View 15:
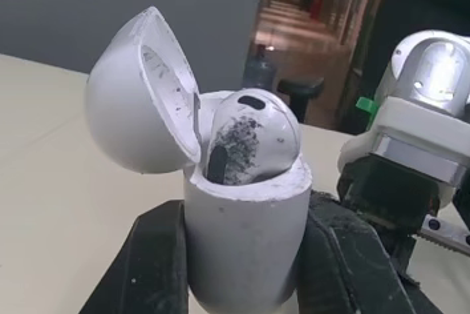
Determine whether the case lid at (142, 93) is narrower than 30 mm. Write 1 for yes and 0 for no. 1
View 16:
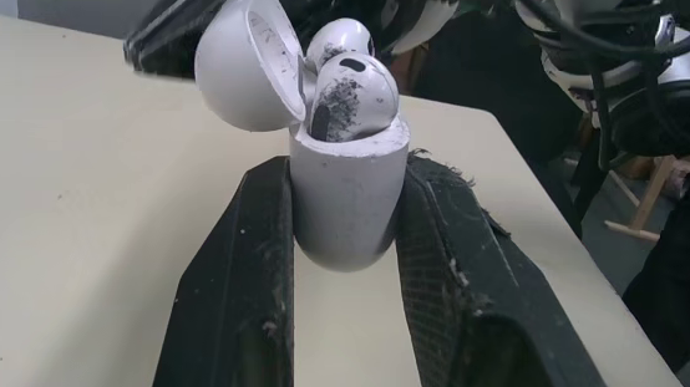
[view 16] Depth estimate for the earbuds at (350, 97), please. About 78 mm
